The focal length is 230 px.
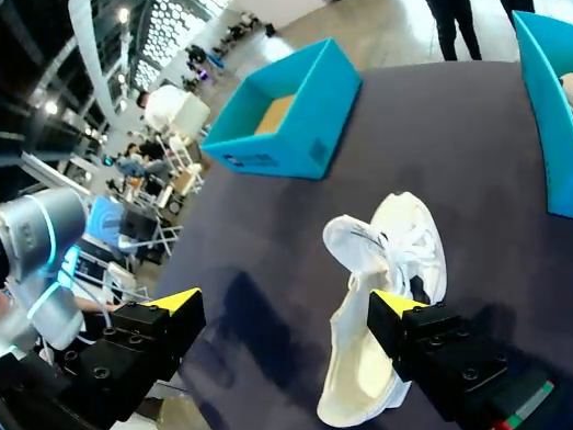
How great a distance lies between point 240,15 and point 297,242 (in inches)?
298.18

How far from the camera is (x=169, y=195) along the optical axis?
6.599 feet

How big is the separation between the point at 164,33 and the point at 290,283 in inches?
307.37

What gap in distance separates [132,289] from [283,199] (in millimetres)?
3954

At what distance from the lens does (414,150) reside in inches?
13.09

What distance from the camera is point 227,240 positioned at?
59.1 cm

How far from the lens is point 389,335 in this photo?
0.288 ft

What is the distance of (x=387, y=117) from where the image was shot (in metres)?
0.396

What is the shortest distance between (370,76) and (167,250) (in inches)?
114.71

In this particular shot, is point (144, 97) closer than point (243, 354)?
No

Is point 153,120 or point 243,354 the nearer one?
point 243,354

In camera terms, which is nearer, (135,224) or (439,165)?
(439,165)

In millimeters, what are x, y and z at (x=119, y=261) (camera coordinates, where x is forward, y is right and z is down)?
(3693, -3341, 957)

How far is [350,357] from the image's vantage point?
0.676 feet

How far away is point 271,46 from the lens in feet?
12.821

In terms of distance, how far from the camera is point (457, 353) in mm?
48

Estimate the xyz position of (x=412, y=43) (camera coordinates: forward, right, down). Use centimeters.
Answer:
(147.6, 118.9, -160.4)

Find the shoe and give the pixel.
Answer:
[387, 257]
